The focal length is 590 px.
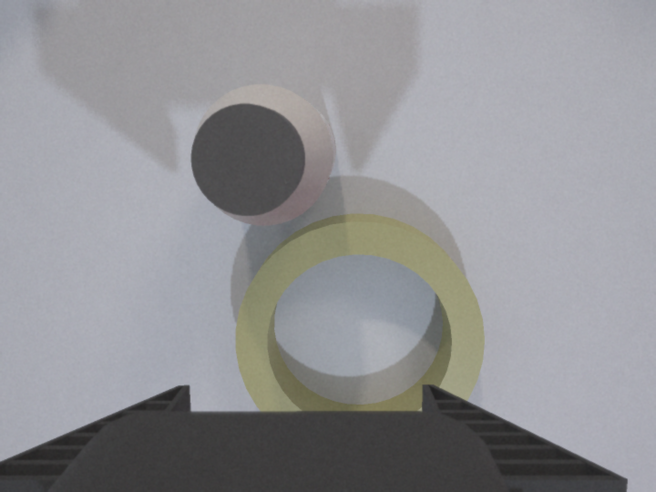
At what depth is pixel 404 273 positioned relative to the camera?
26.3cm

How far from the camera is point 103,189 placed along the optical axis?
0.260 meters

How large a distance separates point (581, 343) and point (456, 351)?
65 mm

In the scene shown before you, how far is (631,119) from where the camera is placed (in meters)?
0.247

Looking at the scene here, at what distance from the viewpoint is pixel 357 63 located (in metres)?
0.247

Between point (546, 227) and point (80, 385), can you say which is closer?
point (546, 227)

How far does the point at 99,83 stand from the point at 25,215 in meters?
0.068

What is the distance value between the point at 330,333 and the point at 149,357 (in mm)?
84

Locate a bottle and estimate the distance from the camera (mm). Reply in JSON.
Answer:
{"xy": [262, 154], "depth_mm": 159}

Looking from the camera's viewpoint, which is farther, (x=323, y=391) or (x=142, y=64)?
(x=323, y=391)

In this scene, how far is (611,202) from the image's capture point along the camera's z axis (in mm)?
254

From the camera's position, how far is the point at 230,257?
0.264 meters

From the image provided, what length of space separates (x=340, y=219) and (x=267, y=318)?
0.051m

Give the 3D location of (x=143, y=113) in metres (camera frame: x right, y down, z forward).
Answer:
(-0.079, -0.057, 0.253)

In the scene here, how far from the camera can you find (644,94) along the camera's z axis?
0.804 ft

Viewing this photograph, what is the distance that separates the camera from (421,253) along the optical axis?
0.775 feet

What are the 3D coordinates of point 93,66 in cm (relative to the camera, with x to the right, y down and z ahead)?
(-9.9, -7.6, 25.0)

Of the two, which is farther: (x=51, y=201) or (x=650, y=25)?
(x=51, y=201)
